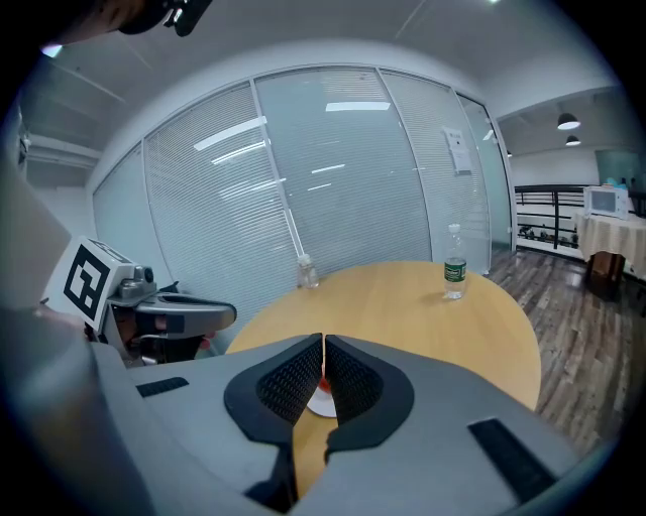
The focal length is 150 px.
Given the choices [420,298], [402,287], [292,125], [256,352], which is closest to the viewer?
[256,352]

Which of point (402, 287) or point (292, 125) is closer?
point (402, 287)

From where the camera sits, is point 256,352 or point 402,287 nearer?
point 256,352

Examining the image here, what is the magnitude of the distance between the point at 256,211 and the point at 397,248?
41.38 inches

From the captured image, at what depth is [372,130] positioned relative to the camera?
2.995ft

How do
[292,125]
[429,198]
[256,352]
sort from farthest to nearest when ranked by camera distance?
[429,198], [292,125], [256,352]

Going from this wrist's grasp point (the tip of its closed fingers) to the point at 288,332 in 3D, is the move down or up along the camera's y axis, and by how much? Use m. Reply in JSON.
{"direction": "down", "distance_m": 0.204}

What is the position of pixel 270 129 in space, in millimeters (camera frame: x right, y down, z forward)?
(-370, -883, 820)

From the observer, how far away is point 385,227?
3.502 feet

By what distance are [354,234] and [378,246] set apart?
20.5cm

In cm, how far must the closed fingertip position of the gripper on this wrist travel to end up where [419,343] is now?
33.2

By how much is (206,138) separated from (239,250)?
0.877 meters

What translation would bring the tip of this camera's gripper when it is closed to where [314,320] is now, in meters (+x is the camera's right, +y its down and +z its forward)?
(-0.029, 0.170, 0.415)

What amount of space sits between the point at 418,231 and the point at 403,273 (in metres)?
0.679

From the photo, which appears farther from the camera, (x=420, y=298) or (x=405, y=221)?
(x=405, y=221)

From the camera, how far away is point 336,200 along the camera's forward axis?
982 millimetres

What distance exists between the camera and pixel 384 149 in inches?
37.54

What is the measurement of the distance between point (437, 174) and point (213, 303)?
164.6 cm

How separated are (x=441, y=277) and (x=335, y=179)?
0.843m

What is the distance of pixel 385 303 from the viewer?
49.2 cm

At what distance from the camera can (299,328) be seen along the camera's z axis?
0.503 metres

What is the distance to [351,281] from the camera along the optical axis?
0.748 m

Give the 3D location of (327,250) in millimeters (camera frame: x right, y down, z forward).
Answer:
(22, -57, 1042)

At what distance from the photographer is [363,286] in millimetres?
661

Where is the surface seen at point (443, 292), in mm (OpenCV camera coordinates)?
(400, 114, 429)

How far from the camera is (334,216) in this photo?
100.2cm

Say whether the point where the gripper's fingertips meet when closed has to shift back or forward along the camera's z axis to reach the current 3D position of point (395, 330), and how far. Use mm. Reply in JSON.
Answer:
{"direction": "forward", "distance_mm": 259}
